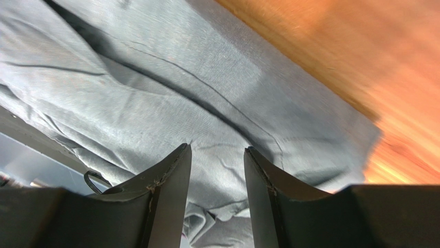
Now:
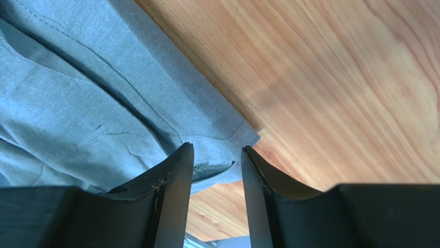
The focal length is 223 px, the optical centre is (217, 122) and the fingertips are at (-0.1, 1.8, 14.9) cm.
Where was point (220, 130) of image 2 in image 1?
[329, 128]
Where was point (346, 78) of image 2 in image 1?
out of view
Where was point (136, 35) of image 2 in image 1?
[219, 32]
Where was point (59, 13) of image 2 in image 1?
[144, 35]
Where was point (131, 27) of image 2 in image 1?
[214, 25]
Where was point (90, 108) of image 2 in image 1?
[182, 124]
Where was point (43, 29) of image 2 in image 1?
[134, 56]
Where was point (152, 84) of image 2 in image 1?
[240, 87]
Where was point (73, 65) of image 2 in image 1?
[162, 83]
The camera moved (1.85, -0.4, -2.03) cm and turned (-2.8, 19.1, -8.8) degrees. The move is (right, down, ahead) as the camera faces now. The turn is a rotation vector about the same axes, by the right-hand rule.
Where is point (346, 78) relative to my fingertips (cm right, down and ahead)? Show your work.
Match in image 1: out of view, so can't triangulate
Estimated depth ≈ 14.4 cm
Right of the camera = (x − centre x) × depth ÷ focal length = (346 − 217) × 14.4 ÷ 223 = 8.3 cm
Down from the camera = (y − centre y) × depth ÷ focal length = (78 − 122) × 14.4 ÷ 223 = -2.8 cm
From the fingertips = (right, down, depth) − fingertips = (8.3, -2.8, 14.4) − (-0.1, 1.8, 14.9) = (8.4, -4.6, -0.5) cm
Between the fingers? no
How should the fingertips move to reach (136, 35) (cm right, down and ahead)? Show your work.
Match in image 1: (219, 32)
Lens distortion: small
Corrected for the turn = (219, 32) rotated by (2.8, -19.1, 8.8) degrees = (158, 10)
Disparity in y = 10 − 35 = -25 px
Pixels from centre = 10 − 122 = -112 px
Depth = (focal length × move down − pixels from centre × move ahead) ÷ disparity = (223 × (-0.4) − (-112) × (-2.03)) ÷ (-25) = (-89.2 − 227.36) ÷ (-25) = -316.56 ÷ (-25) = 12.7 cm
Right of the camera = (x − centre x) × depth ÷ focal length = (136 − 217) × 12.7 ÷ 223 = -4.6 cm
Down from the camera = (y − centre y) × depth ÷ focal length = (35 − 122) × 12.7 ÷ 223 = -5.0 cm
From the fingertips = (right, down, depth) − fingertips = (-4.6, -5.0, 12.7) − (-0.1, 1.8, 14.9) = (-4.5, -6.8, -2.2) cm
Between the fingers? no
